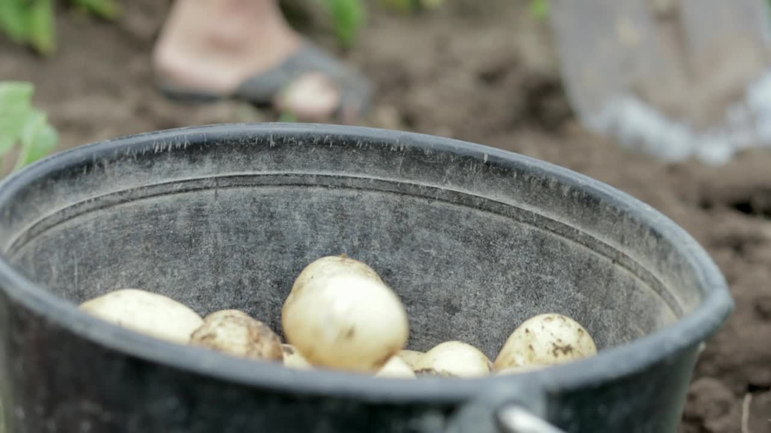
**Question:** Before I do anything, I need to know how wide the dirt-covered potato at pixel (x=344, y=317) is. Give it in m.
**Answer:** 0.051m

**Question:** When you look at this picture and think about how far things are from the camera, which would you say is nearer, the black flip-flop at pixel (x=285, y=76) or the dirt-covered potato at pixel (x=344, y=317)?
**Answer:** The dirt-covered potato

